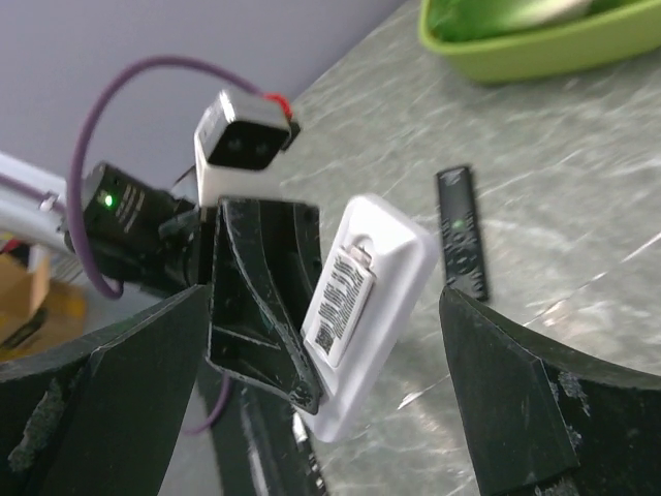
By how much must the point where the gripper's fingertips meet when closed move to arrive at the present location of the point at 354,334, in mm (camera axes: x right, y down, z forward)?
(13, 21, 33)

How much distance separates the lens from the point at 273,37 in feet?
2.080

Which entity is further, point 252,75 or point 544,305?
point 252,75

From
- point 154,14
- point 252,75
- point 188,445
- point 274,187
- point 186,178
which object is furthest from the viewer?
point 186,178

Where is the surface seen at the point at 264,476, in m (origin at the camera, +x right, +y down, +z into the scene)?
(-0.076, 0.238, 0.416)

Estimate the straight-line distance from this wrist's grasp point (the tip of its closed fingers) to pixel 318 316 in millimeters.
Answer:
50

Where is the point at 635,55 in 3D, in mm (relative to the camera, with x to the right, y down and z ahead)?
(291, -186, 392)

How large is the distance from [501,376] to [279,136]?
0.189 metres

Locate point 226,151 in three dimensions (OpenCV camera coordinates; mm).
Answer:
(-65, -55, 235)

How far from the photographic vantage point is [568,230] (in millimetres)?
366

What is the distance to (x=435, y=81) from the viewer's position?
52.8 cm

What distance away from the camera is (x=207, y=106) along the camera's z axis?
0.676 m

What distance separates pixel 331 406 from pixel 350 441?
8.57 inches

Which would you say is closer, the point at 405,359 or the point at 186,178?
the point at 405,359

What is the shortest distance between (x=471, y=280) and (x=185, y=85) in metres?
0.530

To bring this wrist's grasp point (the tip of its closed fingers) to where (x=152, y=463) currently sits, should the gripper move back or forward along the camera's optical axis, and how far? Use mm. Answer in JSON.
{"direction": "back", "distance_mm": 45}

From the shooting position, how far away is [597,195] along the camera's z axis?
0.365 meters

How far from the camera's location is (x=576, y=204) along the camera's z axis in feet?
1.220

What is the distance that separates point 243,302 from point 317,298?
62mm

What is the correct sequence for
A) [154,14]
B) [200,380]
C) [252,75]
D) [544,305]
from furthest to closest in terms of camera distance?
[252,75], [154,14], [200,380], [544,305]

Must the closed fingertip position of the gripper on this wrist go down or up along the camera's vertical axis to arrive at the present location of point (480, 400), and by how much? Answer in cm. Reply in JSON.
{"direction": "down", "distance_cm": 2.2}

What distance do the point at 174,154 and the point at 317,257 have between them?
1.845ft

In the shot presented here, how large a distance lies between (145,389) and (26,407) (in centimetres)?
3.9

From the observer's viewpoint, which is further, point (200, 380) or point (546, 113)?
point (200, 380)

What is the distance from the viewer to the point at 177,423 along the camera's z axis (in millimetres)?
120

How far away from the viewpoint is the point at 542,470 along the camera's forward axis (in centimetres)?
7.4

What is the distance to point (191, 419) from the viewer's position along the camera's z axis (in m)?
0.498
